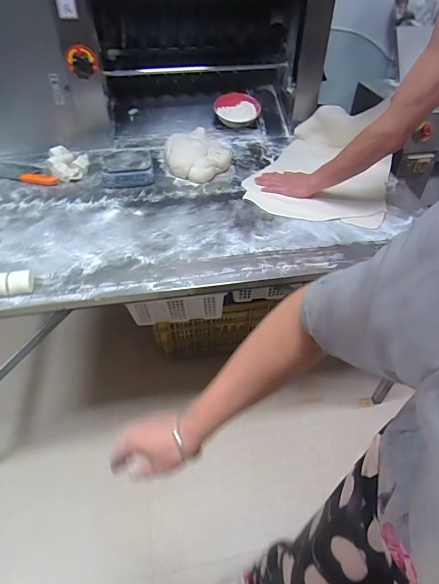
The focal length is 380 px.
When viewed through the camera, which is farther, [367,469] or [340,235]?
[340,235]

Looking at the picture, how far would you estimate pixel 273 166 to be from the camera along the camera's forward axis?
50.59 inches

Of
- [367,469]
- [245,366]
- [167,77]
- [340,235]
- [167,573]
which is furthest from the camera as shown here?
[167,77]

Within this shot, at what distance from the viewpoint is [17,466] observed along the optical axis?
1.311m

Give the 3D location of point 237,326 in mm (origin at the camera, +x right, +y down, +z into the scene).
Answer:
(70, 138, 1499)

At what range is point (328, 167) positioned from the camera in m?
0.983

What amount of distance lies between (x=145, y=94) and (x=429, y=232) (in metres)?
1.471

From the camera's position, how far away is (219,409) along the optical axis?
0.445 m

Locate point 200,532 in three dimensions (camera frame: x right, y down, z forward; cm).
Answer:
(-5.7, 73.3, 115.0)

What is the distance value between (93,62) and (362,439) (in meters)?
1.526

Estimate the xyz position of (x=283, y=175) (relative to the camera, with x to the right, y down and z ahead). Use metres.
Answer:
(0.187, -0.342, 1.112)

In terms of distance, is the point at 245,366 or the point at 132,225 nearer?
the point at 245,366

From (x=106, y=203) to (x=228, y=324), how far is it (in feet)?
2.122

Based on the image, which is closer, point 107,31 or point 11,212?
point 11,212

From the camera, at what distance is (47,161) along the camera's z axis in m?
1.245

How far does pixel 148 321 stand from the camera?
1.309 meters

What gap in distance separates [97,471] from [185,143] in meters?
1.089

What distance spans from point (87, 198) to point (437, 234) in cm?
106.3

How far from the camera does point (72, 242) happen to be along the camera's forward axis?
0.963 meters

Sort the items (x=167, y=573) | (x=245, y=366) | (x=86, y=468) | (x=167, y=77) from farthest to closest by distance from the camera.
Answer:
(x=167, y=77) > (x=86, y=468) > (x=167, y=573) > (x=245, y=366)

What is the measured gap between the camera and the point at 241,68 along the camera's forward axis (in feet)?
4.372

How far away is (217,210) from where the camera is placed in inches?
41.92

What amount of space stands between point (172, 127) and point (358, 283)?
1.302 meters
